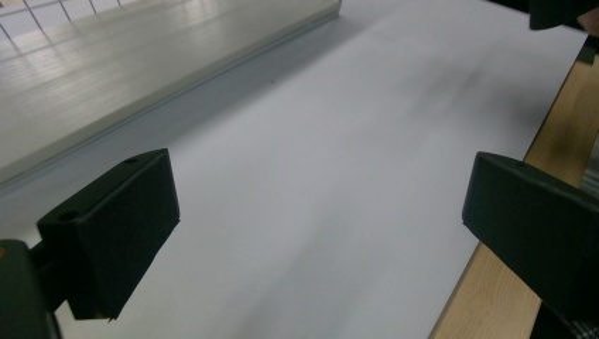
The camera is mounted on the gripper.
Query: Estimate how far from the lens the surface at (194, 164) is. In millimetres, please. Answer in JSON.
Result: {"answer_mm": 211}
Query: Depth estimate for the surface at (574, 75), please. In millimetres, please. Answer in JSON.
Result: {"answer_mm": 341}
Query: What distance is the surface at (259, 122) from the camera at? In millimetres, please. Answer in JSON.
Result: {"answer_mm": 243}
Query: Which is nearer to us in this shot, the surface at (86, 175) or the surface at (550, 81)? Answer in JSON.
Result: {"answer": "surface at (86, 175)"}
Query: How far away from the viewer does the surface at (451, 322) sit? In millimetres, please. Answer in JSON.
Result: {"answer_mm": 165}
